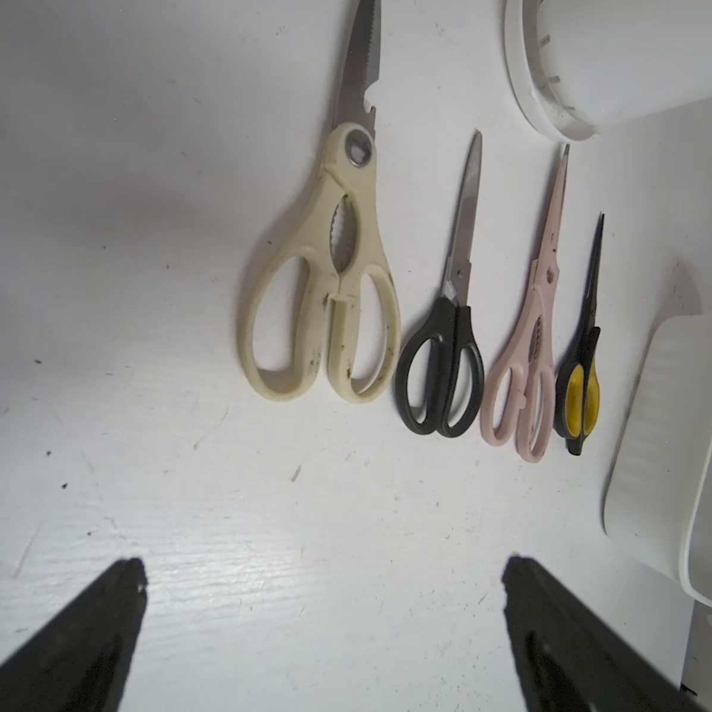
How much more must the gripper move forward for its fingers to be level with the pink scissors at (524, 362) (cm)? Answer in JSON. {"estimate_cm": 17.8}
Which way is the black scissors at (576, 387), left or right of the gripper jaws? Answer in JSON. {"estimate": "right"}
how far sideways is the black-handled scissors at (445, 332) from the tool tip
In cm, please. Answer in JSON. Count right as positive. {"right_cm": 6.7}
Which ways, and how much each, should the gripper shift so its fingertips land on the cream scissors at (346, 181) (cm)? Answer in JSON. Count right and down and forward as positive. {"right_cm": 0.9, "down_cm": -6.9, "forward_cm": 13.2}
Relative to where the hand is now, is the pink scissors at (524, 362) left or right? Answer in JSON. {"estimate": "right"}
